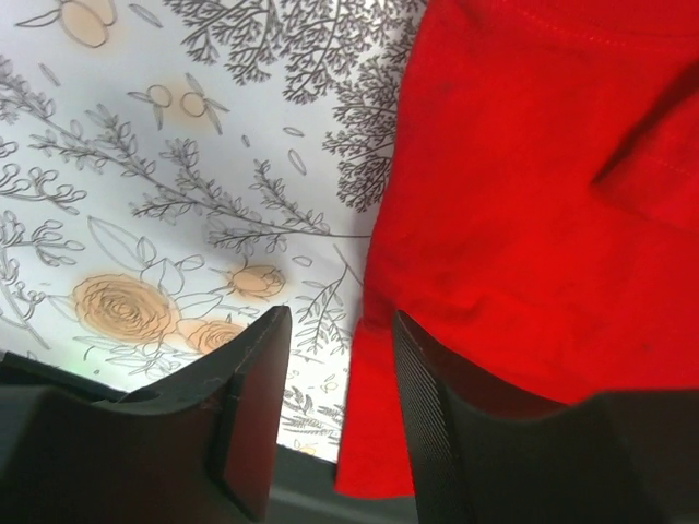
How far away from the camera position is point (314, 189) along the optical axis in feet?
0.45

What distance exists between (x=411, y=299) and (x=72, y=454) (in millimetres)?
137

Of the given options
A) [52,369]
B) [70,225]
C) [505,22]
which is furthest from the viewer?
[52,369]

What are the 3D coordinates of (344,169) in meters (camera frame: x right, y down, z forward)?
(0.001, -0.030, 0.132)

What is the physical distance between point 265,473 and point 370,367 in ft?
0.32

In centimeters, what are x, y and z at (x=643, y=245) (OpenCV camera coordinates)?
(10.7, -0.7, 14.9)

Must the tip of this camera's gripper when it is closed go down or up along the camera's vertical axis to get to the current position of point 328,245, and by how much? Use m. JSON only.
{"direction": "up", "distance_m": 0.025}

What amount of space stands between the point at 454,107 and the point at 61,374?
202 millimetres

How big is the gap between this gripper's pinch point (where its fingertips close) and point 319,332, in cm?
3.4

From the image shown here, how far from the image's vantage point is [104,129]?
4.81 inches

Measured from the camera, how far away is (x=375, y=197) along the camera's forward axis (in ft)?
0.46

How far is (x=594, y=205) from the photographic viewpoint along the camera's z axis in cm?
13.9

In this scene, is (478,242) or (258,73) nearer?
(258,73)

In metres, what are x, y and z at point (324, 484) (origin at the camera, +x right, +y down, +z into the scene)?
(-0.010, 0.142, 0.277)

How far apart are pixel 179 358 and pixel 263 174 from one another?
0.10 m

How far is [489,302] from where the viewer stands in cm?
16.7

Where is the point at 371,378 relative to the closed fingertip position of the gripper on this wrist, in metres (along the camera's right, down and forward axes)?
(0.016, 0.034, 0.050)

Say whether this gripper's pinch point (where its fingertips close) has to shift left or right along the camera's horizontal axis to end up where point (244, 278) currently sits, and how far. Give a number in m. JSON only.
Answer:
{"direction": "left", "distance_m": 0.035}

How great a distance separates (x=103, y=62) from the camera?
4.35 inches

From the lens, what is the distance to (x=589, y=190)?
0.14 metres

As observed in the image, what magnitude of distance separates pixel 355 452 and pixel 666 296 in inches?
6.73

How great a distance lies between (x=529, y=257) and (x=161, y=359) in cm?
15.9

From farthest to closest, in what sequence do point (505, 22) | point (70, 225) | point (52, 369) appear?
point (52, 369) > point (70, 225) > point (505, 22)

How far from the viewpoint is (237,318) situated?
174 mm

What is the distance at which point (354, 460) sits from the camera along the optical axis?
24.9 centimetres

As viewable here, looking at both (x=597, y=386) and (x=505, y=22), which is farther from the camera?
(x=597, y=386)

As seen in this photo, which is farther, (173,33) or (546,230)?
(546,230)
